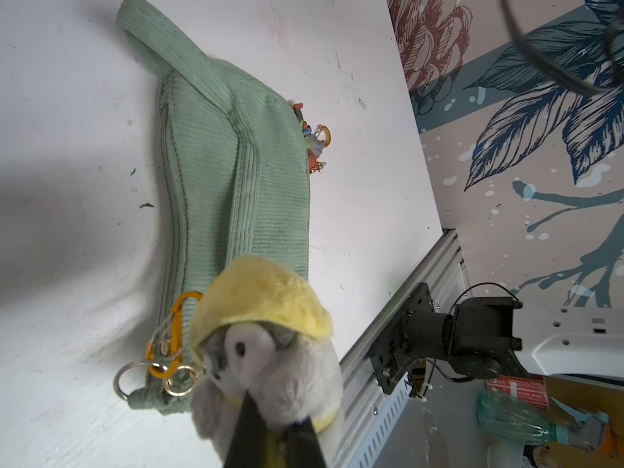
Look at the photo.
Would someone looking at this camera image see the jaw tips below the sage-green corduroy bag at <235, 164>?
yes
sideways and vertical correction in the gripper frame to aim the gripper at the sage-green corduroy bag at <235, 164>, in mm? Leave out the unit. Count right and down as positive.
-35, -35
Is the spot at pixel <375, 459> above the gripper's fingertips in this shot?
no
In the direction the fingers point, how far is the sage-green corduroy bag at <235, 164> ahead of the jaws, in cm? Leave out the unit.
18.6
